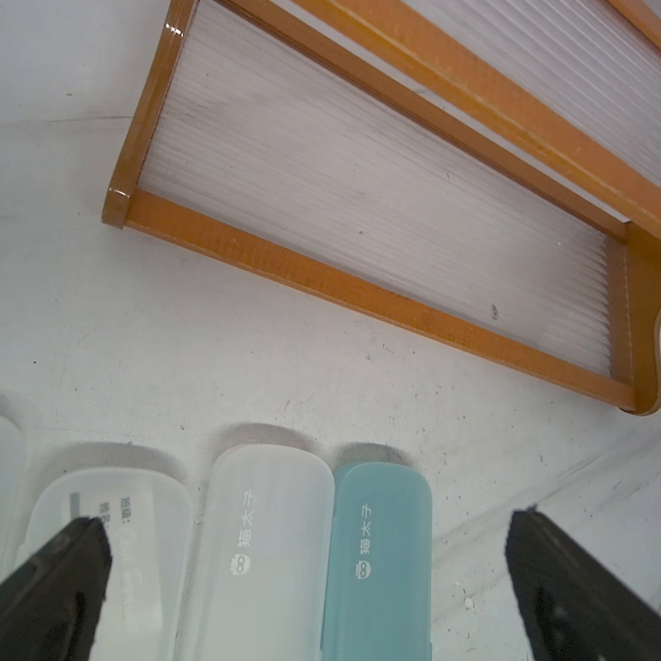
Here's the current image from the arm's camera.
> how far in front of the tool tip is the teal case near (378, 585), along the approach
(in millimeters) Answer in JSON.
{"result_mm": 94}
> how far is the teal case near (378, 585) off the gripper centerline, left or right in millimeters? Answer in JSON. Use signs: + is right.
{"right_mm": 52}
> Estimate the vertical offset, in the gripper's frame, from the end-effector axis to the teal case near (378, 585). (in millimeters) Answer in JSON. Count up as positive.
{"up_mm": -181}
